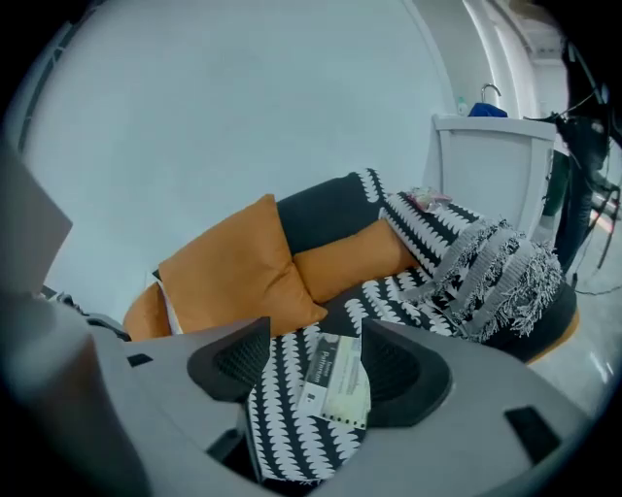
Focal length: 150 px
Query: what is distance of the spot at [415, 130] to the camera
A: 0.11 metres B: 0.28 metres C: 0.44 metres D: 0.18 metres
Result: C
Query: How far off is the spot at [231, 237] from whoever took this picture?
A: 0.17 metres B: 0.77 metres C: 1.63 metres D: 0.36 metres
Result: D
Query: what is distance between the spot at [413, 145] and the spot at [231, 237]
A: 0.76 metres B: 0.43 metres C: 0.24 metres
Result: A
Query: How far are the spot at [343, 263] and the spot at [415, 130] from each other?
A: 0.63 metres B: 4.57 metres C: 1.23 metres D: 2.37 metres
Result: A
Query: From where the camera stands, is the spot at [343, 263] or the spot at [413, 145] closer?
A: the spot at [413, 145] B: the spot at [343, 263]
Result: B
Query: Depth-wise, the spot at [321, 378] or the spot at [176, 236]: which comes first?
A: the spot at [321, 378] B: the spot at [176, 236]
Result: A
Query: Give me the range from the camera to the spot at [380, 196].
A: 0.47 metres B: 1.91 metres C: 0.94 metres D: 0.23 metres
Result: A
